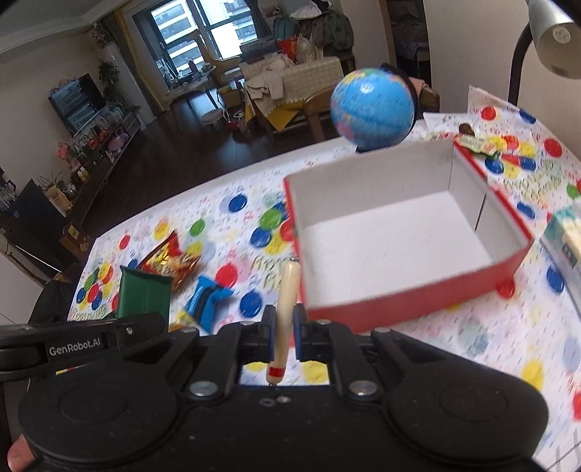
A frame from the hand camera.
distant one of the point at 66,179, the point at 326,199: the point at 66,179
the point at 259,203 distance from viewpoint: 52.9 centimetres
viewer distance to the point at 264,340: 9.8 centimetres
